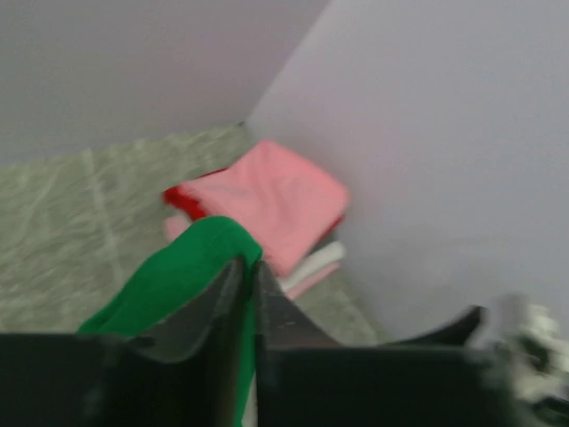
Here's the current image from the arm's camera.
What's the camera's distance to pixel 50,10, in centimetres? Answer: 40.1cm
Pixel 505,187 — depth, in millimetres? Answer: 605mm
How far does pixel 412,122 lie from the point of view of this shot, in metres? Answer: 0.662m
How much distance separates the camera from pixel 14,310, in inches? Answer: 17.4in
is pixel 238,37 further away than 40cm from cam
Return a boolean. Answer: true
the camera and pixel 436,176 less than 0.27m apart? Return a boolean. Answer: false
